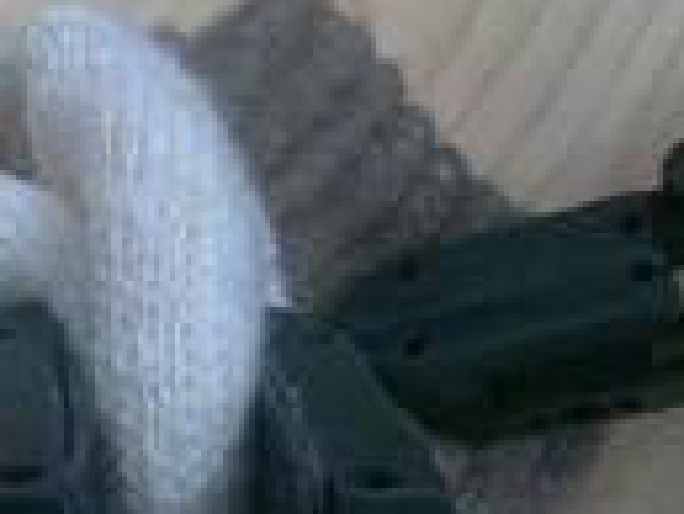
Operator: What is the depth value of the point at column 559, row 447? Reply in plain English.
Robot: From the lens, the point at column 559, row 447 is about 18.8 centimeters away.
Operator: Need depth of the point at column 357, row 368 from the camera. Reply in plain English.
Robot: The range from the camera to the point at column 357, row 368 is 9.8 centimeters.
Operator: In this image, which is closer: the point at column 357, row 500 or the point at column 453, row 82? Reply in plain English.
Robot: Depth-wise, of the point at column 357, row 500 and the point at column 453, row 82, the nearer is the point at column 357, row 500.
